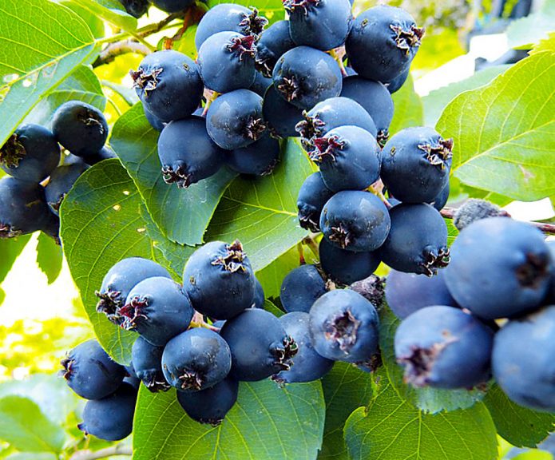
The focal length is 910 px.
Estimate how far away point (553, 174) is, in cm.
19.3
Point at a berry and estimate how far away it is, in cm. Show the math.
Position in the image: (444, 348)
Opposite edges: (395, 339), (489, 358)
Apparent span = sqrt((489 - 395)^2 + (358 - 339)^2) = 96 px
Real span: about 1.2 cm
Depth = focal length * real span / apparent span = 910 * 1.2 / 96 = 11.4 cm
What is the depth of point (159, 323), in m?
0.139
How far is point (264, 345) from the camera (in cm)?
14.5
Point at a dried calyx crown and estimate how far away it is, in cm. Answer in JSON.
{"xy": [232, 258], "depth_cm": 14.5}
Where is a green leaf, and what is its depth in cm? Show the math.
Position in the image: (103, 240)
Opposite edges: (100, 162), (114, 358)
Apparent span = sqrt((114 - 100)^2 + (358 - 162)^2) = 196 px
Real span: about 4.1 cm
Depth = focal length * real span / apparent span = 910 * 4.1 / 196 = 19.0 cm
